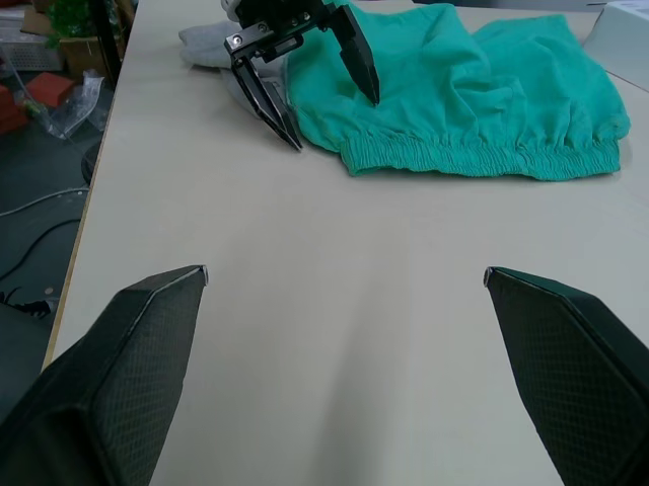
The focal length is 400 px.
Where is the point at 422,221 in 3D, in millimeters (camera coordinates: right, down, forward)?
(60, -13, 239)

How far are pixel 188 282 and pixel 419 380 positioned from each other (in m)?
0.113

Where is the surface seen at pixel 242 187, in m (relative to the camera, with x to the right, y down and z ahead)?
(-0.051, -0.035, 0.254)

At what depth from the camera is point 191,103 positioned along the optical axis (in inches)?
12.87

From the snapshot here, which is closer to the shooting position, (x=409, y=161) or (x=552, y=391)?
(x=552, y=391)

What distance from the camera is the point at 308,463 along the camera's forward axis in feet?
0.466

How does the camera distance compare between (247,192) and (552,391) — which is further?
(247,192)

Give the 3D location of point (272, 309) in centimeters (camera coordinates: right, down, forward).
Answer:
(-2.3, 3.1, 18.7)

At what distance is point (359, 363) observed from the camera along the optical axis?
0.170 metres

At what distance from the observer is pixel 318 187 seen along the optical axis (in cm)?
25.8

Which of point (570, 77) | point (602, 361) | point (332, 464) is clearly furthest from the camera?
point (570, 77)

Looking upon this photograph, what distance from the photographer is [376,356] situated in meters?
0.173

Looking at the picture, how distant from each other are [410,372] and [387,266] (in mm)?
60

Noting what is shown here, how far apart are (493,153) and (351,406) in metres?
0.217

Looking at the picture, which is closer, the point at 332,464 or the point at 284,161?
the point at 332,464

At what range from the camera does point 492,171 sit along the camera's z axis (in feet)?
0.905

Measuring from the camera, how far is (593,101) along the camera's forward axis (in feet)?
1.099

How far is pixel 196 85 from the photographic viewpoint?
1.148 ft

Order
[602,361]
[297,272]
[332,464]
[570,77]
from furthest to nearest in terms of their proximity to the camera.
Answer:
[570,77], [297,272], [332,464], [602,361]

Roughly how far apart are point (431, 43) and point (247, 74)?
149mm

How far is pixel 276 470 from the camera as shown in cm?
13.9

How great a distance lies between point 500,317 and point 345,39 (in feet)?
0.783

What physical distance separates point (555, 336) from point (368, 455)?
99mm
